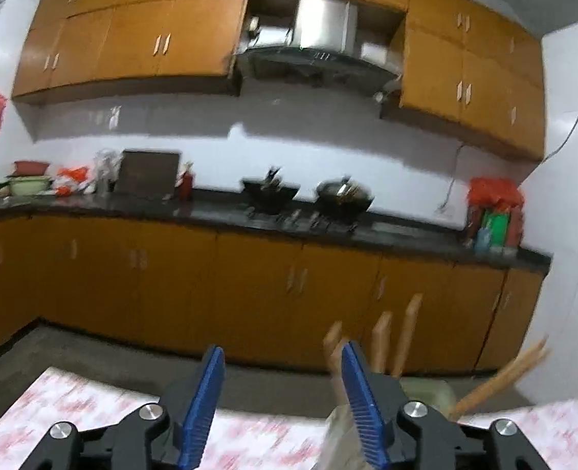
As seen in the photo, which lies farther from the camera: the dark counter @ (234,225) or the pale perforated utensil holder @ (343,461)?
The dark counter
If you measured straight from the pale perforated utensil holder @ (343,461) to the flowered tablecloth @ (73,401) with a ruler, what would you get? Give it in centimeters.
39 cm
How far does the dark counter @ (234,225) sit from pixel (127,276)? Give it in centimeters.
60 cm
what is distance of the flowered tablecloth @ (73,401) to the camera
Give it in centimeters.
34 cm
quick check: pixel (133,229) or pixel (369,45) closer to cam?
Pixel (133,229)
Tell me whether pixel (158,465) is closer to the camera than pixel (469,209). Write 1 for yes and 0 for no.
1
